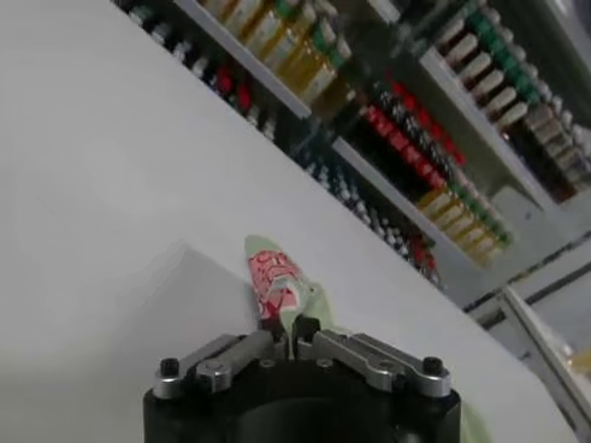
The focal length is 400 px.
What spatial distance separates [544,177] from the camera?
139.6cm

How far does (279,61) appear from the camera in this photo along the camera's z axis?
1084 millimetres

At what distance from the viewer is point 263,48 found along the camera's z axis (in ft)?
3.490

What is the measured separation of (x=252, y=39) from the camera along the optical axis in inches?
40.93

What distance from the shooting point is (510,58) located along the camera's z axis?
1.175 m

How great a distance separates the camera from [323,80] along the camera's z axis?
3.676 ft

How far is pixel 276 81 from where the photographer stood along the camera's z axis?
1071mm

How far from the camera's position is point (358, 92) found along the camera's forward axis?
42.65 inches
